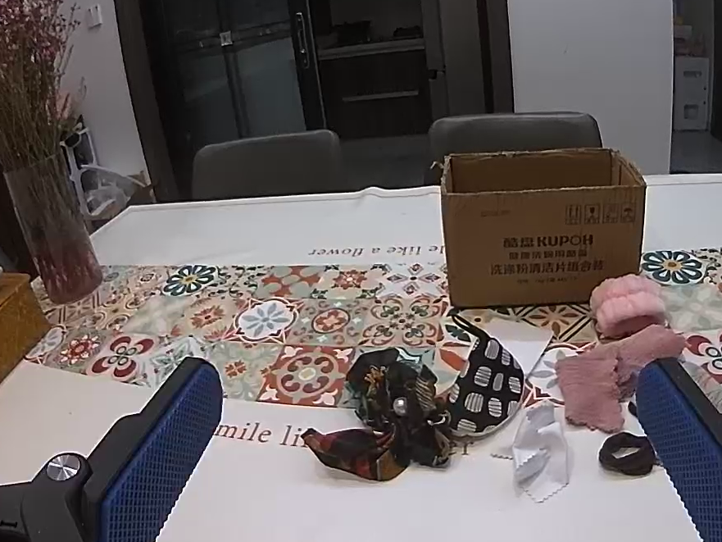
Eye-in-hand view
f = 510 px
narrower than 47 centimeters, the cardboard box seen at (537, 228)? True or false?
true
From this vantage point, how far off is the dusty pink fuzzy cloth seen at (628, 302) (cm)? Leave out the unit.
50.5
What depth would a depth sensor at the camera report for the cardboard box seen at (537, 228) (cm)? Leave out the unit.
54.9
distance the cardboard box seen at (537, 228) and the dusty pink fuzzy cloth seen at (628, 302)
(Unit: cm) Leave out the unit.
13.0
